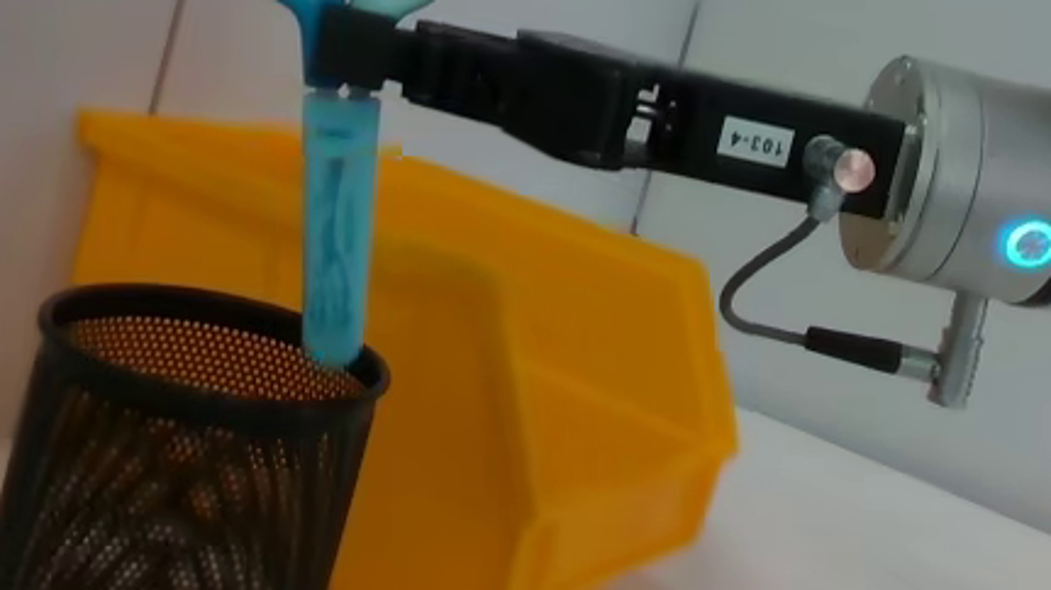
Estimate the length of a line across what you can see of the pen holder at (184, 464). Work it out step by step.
True span ≈ 7.6 cm
Edges: (6, 478), (334, 552)
Span in pixels = √((334 - 6)² + (552 - 478)²) = 336 px
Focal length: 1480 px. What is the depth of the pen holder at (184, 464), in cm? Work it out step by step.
Distance = focal length · true span / span in pixels = 1480 · 7.6 / 336 = 33.5 cm
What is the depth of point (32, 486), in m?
0.34
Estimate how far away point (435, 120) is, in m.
0.71
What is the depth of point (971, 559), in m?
0.70
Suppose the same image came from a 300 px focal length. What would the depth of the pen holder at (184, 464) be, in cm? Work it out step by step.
Distance = focal length · true span / span in pixels = 300 · 7.6 / 336 = 6.8 cm
